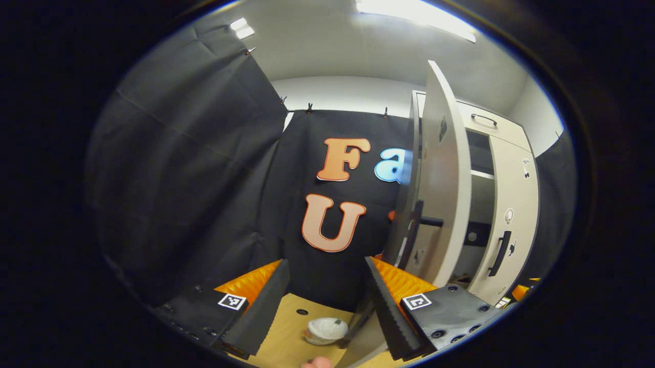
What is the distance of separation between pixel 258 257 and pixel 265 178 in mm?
504

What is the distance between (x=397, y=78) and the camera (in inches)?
67.45

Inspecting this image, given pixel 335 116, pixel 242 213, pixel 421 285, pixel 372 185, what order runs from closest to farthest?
pixel 421 285 → pixel 242 213 → pixel 372 185 → pixel 335 116

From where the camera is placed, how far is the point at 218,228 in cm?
58.5

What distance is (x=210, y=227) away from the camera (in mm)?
543

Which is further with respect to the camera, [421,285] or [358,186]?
[358,186]

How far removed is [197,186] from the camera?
46.5 centimetres

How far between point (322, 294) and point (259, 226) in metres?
0.550

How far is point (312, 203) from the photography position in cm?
85.6

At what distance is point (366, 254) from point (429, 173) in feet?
2.007

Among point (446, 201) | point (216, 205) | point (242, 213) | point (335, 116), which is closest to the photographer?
point (446, 201)

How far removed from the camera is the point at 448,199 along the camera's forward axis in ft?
0.493

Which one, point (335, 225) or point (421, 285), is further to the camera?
point (335, 225)

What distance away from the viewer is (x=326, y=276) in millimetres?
743

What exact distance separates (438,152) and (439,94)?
0.410ft

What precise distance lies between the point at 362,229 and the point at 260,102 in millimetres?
937

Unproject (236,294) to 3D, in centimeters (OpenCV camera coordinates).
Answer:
(-5.8, 7.8, 7.0)

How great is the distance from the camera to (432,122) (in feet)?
0.901

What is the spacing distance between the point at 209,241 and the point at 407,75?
283.6 cm

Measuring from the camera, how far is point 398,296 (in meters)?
0.072

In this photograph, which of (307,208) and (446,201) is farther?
(307,208)

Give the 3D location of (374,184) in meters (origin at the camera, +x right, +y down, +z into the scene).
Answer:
(0.251, -0.017, 0.843)

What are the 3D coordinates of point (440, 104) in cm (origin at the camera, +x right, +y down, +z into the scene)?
(19.6, -16.2, 19.7)
